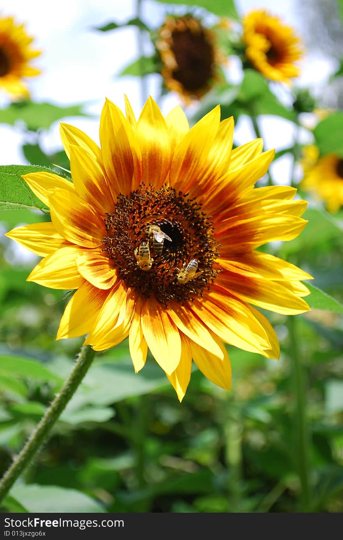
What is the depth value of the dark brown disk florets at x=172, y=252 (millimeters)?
420 mm.
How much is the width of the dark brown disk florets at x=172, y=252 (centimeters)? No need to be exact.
5 cm.
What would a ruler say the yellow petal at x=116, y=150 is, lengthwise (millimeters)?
46 mm.
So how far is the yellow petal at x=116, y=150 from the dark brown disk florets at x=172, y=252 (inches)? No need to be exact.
3 in.
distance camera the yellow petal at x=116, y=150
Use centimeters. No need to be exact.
38 cm.
